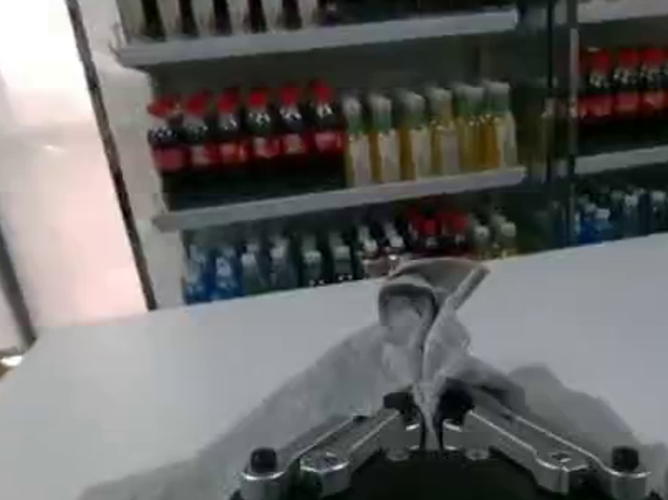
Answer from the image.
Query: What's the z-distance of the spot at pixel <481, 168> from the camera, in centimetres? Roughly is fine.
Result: ~133 centimetres.
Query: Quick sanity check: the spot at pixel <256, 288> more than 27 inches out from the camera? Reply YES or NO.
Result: YES.
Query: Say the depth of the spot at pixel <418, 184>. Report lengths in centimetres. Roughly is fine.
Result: ~129 centimetres.
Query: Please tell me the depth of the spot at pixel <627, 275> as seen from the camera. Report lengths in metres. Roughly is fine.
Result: ~0.50 metres.
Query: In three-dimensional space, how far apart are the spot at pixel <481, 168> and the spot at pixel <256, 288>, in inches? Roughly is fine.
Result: ~25 inches.
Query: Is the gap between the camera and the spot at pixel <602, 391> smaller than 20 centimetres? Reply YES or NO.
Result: NO.
